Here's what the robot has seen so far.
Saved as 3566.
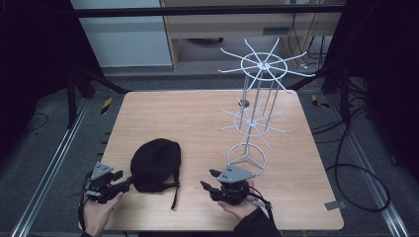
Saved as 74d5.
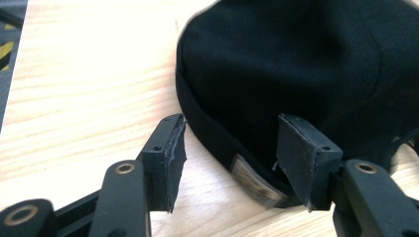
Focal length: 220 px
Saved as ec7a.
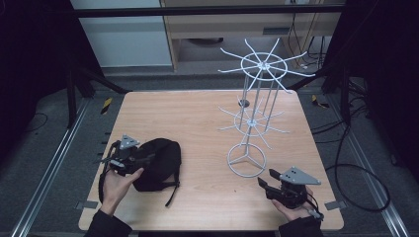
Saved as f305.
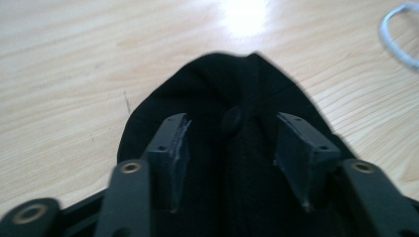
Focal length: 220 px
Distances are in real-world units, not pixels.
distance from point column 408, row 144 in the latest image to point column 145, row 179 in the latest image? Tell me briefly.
Looks like 0.254 m.
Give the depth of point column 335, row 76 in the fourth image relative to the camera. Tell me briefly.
0.246 m, roughly.
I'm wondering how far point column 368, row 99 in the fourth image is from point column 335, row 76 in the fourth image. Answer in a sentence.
The distance is about 0.042 m.
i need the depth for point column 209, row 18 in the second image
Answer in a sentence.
The depth is 0.148 m.
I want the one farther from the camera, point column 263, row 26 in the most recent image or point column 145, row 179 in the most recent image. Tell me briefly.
Point column 263, row 26 in the most recent image.
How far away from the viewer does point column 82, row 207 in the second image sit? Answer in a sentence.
It's roughly 0.063 m from the lens.
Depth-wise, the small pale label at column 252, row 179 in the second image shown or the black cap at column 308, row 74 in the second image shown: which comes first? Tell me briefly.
The black cap, by the look of it.
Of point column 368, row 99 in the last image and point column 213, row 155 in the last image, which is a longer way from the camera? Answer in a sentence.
I'd go with point column 368, row 99 in the last image.
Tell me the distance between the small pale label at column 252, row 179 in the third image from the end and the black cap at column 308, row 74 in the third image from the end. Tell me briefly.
About 0.063 m.
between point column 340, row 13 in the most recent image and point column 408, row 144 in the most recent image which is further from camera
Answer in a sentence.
Point column 340, row 13 in the most recent image lies farther out.
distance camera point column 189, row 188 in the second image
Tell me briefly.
Maybe 0.141 m.
